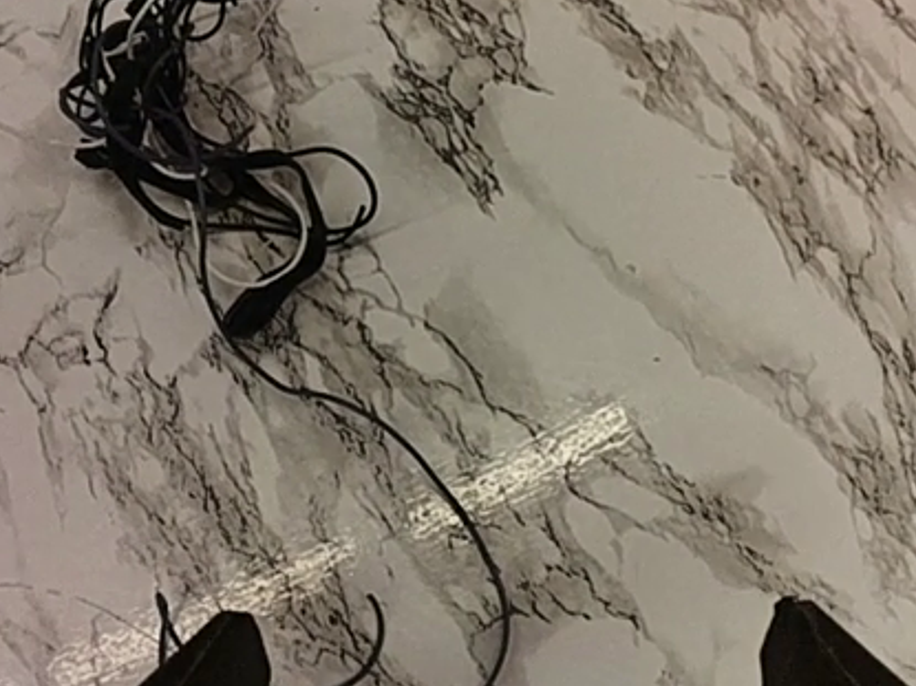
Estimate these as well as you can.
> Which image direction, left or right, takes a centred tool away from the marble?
left
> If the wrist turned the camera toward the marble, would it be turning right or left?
right
